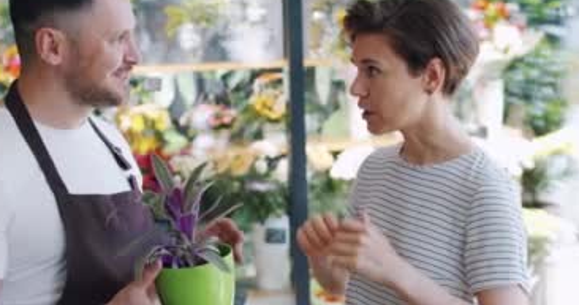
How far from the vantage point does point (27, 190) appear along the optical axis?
150 centimetres

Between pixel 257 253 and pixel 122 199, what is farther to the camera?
pixel 257 253

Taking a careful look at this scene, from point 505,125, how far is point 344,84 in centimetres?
70

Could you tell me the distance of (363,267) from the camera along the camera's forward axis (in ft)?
4.79

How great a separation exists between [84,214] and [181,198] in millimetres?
183

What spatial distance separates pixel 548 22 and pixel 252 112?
1.24 m

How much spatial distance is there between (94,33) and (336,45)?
1.97 metres

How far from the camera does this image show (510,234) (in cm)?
154

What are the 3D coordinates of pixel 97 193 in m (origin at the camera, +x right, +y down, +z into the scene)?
(-0.34, 0.07, 1.62)

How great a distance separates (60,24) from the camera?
5.27 feet

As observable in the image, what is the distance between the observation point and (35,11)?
1.61 metres

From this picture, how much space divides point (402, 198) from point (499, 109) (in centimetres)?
213

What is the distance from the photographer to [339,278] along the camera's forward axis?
6.01ft

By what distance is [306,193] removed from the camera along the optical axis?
3.44 metres

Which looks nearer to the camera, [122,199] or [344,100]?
[122,199]

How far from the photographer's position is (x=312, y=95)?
3.53m

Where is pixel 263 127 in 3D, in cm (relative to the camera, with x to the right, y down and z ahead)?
(-10, -10, 352)

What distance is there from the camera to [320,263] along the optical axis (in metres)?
1.79

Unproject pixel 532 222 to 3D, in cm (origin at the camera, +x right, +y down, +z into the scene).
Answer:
(98, 28, 376)

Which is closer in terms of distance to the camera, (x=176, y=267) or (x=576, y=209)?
(x=176, y=267)

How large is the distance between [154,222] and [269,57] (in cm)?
189
